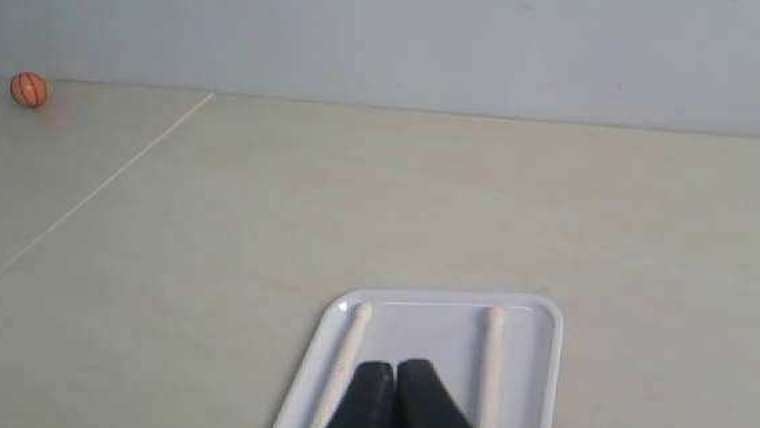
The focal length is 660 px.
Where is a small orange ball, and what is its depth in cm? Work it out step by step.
Pixel: (28, 88)
Opposite edges: (28, 72), (28, 107)
Size in the image = 107 - 72 = 35 px
True size ~ 5.8 cm
Distance from the camera = focal length * true size / size in the image = 660 * 5.8 / 35 = 109.4 cm
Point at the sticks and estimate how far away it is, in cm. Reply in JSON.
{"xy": [494, 359], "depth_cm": 47.1}
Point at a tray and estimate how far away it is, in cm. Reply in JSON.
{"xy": [551, 335], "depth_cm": 47.4}
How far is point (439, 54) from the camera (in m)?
0.690
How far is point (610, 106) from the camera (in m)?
0.629
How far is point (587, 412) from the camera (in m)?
0.425
